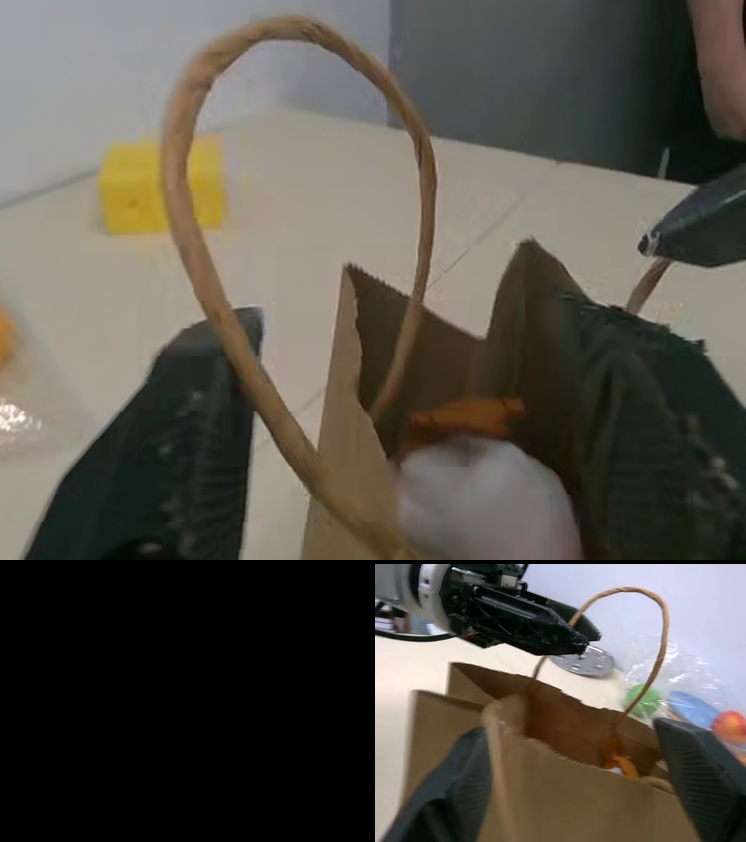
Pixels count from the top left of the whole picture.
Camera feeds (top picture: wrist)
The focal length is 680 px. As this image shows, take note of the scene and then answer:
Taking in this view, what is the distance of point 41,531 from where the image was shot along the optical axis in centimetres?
6.4

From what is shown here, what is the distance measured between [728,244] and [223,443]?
145 millimetres

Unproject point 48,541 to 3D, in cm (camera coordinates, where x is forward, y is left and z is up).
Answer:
(6.3, 3.0, -2.4)

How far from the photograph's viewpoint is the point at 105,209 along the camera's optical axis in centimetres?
53.0

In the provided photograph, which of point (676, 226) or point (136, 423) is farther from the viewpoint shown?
point (676, 226)

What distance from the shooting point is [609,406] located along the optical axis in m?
0.082

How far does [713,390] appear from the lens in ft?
0.239

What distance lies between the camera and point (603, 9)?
0.901 metres

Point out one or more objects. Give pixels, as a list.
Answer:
- white egg-shaped toy (489, 524)

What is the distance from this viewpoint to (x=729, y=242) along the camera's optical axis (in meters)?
0.170

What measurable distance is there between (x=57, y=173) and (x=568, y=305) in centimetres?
62.8

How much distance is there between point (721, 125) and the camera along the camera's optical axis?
2.741 ft

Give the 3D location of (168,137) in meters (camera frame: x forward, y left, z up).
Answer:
(0.075, 0.023, 0.016)

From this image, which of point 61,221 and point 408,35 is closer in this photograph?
point 61,221

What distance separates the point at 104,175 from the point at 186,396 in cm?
50.3

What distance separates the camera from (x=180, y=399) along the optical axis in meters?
0.072

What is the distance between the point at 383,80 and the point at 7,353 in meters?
0.322
